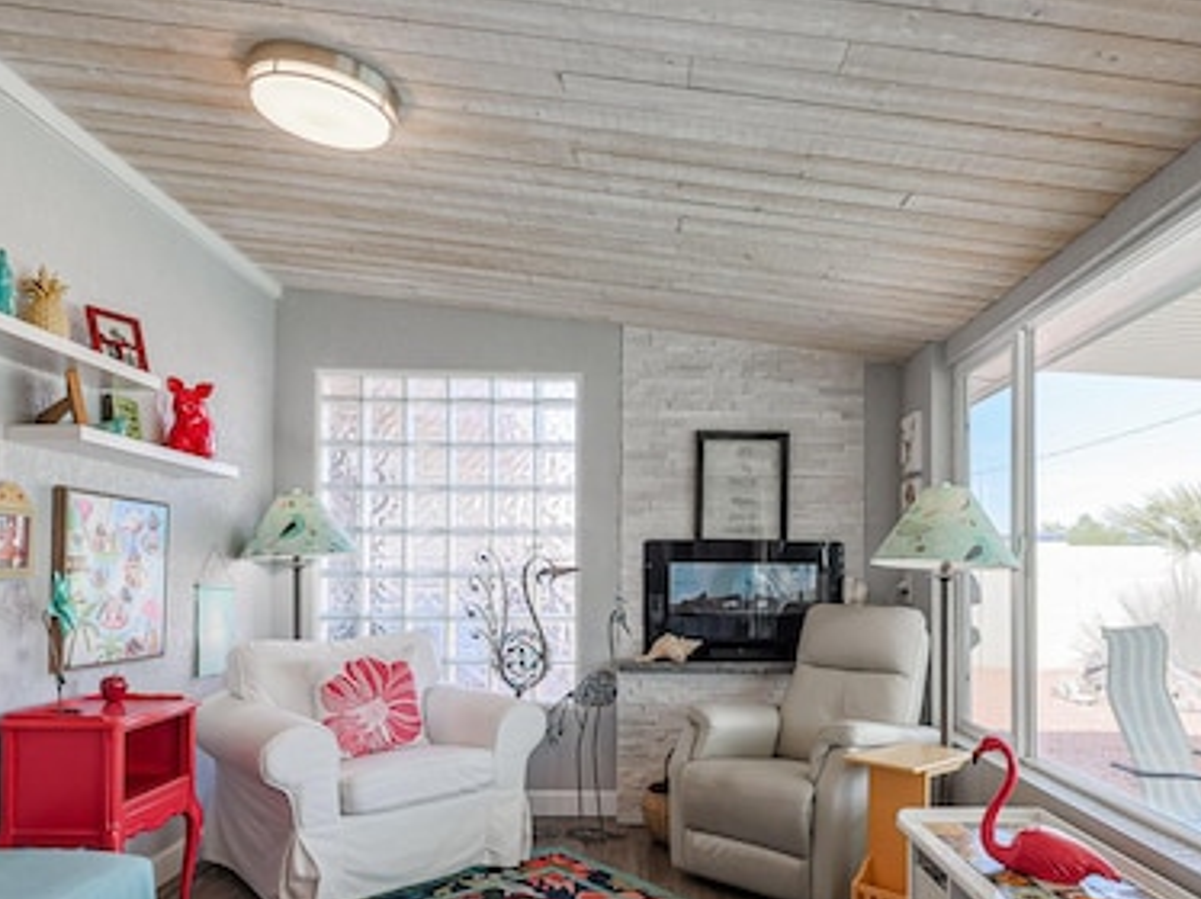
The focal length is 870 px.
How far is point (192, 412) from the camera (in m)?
3.234
